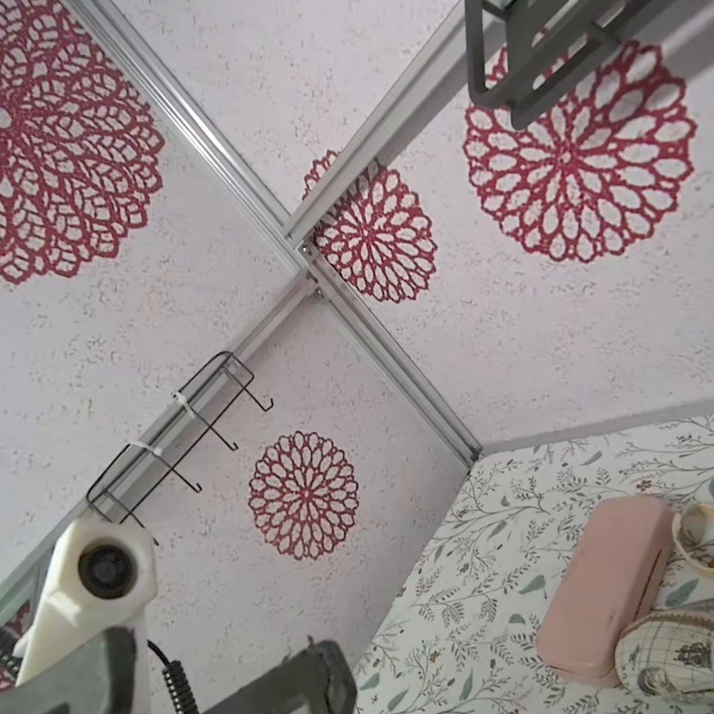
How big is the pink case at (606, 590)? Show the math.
Physical size ≈ 16.7 cm
Edges: (570, 678), (646, 496)
Size in pixels = √((646 - 570)² + (678 - 496)²) = 197 px
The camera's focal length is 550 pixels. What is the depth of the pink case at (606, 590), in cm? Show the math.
Distance = focal length · physical size / size in pixels = 550 · 16.7 / 197 = 46.6 cm
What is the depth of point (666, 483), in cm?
52.9
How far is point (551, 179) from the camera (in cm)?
53.8
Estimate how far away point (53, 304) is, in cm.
65.9
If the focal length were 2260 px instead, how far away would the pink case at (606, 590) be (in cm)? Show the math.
Distance = focal length · physical size / size in pixels = 2260 · 16.7 / 197 = 191.6 cm
